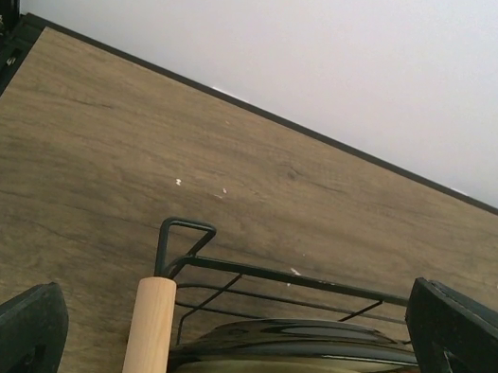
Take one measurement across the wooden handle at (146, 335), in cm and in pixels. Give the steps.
Physical size ~ 1.9 cm
Edges: (128, 333), (170, 339)
Size in pixels = sqrt((170 - 128)**2 + (339 - 333)**2) = 42 px
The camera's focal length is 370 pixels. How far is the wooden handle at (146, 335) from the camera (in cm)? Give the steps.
Depth = focal length * physical size / size in pixels = 370 * 1.9 / 42 = 16.7 cm
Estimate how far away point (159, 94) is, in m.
0.508
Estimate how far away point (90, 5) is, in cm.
48.6
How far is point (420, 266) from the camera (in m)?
0.573
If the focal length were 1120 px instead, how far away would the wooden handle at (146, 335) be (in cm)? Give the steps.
Depth = focal length * physical size / size in pixels = 1120 * 1.9 / 42 = 50.7 cm
